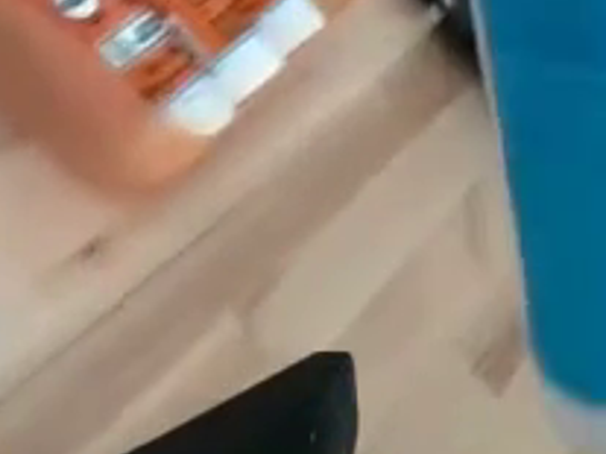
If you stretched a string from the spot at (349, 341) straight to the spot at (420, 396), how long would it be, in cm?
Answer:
4.7 centimeters
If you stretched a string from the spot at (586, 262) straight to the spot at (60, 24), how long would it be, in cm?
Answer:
30.7 centimeters
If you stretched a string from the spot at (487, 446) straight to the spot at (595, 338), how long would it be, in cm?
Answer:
35.1 centimeters
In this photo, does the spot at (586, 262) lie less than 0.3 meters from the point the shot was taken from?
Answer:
Yes
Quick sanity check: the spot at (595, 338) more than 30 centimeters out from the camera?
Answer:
No
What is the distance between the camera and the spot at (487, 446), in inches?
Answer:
19.5 inches
